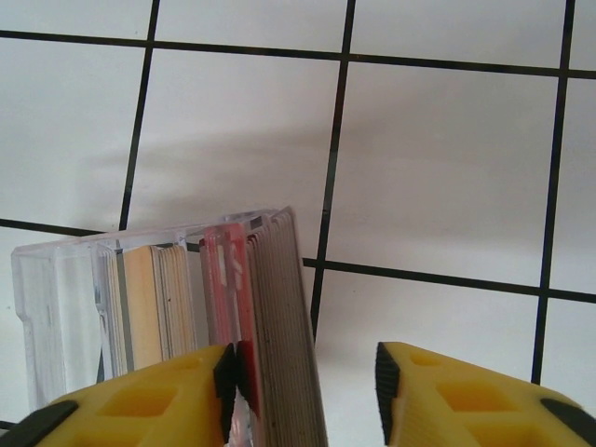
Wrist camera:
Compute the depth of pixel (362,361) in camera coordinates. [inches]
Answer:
6.6in
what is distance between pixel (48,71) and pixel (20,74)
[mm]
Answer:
16mm
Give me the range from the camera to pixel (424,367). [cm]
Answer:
7.5cm
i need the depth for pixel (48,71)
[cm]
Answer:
19.1cm
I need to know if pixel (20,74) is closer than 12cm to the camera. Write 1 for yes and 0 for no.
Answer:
0
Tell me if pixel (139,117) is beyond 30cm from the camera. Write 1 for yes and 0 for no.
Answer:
0
